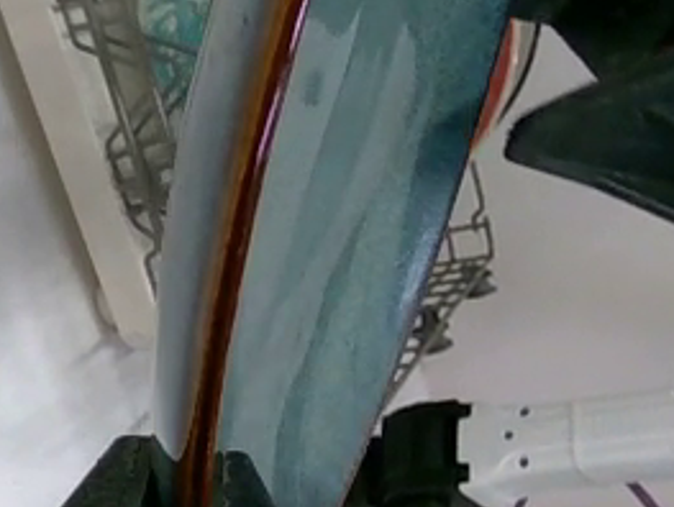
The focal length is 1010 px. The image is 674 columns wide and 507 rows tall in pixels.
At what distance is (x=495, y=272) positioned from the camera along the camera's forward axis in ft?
3.265

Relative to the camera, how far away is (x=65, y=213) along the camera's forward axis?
57.9 cm

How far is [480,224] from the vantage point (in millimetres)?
892

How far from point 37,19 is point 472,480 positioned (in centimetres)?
40.0

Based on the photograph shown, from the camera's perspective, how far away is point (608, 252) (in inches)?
37.47

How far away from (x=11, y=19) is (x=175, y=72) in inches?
3.96

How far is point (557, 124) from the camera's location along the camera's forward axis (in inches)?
10.04

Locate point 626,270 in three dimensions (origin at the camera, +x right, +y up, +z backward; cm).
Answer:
(26.0, -1.7, -95.1)

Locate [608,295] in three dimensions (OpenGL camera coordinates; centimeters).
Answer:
(24.8, -4.1, -96.4)

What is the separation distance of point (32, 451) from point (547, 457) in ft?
1.084

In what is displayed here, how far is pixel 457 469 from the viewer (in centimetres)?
68.6

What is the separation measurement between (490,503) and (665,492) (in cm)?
36.2

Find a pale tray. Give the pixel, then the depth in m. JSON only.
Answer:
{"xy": [24, 47], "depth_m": 0.534}

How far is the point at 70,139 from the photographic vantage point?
0.544 meters

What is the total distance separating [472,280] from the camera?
0.841m
